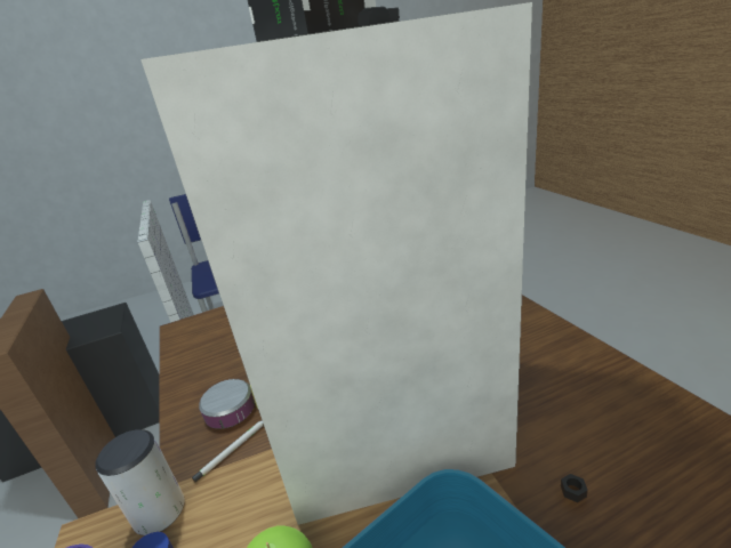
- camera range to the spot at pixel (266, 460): 24.4 inches.
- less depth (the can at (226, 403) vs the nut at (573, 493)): The nut.
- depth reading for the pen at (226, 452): 25.0 inches.
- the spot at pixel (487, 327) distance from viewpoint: 17.7 inches.
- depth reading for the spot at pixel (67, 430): 58.7 inches.
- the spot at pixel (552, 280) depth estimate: 103.1 inches.
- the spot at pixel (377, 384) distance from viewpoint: 17.9 inches.
